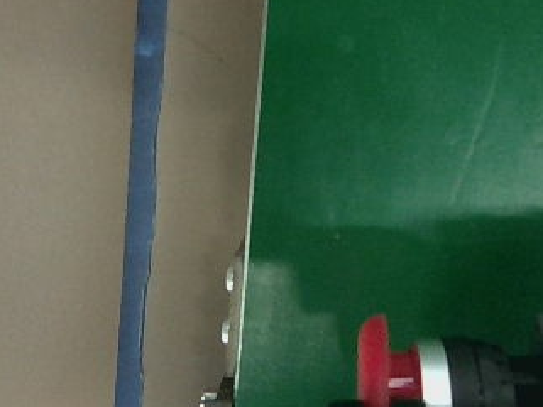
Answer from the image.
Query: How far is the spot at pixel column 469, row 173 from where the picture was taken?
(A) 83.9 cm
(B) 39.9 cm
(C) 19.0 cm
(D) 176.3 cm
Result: (C) 19.0 cm
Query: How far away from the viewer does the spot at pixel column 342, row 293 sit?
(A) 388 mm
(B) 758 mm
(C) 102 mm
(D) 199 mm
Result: (D) 199 mm
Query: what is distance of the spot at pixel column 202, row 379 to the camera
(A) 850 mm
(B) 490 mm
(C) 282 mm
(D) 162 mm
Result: (C) 282 mm
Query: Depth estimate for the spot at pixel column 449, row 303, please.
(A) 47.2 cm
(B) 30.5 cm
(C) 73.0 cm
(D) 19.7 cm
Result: (D) 19.7 cm
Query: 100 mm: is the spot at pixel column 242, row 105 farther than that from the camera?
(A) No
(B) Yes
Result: (B) Yes
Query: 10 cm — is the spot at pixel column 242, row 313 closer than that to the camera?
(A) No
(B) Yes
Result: (A) No
